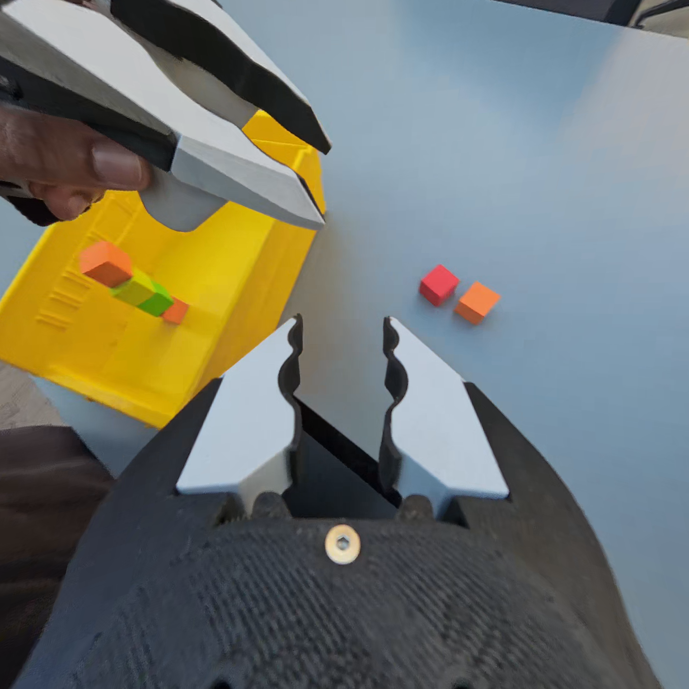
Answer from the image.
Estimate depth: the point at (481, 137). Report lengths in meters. In camera coordinates, the point at (481, 137) has a depth of 0.337m.
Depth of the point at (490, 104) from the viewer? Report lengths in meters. Seen from the camera, the point at (490, 104) lies at a depth of 0.348m.
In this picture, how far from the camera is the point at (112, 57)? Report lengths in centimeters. The estimated depth of the point at (112, 57) from the camera is 8.3cm.
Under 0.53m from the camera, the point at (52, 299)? Yes
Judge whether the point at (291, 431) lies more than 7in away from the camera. No
